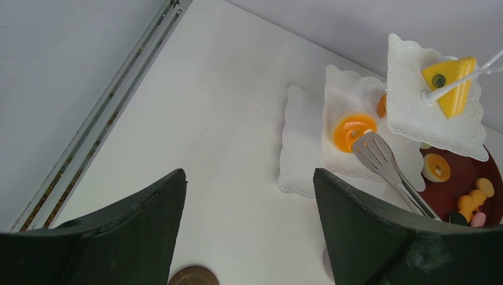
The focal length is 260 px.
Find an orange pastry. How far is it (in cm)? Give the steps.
Position in the image: (435, 171)
Edge pixels: (434, 182), (439, 155)
Span in the image = sqrt((439 - 434)^2 + (182 - 155)^2) = 27 px
Real span ≈ 6.6 cm
Distance from the camera = focal length * real span / span in the image = 260 * 6.6 / 27 = 63.6 cm
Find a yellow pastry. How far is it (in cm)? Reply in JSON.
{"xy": [446, 72], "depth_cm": 32.2}
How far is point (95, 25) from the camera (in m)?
0.427
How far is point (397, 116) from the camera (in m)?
0.308
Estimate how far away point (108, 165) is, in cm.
44.4
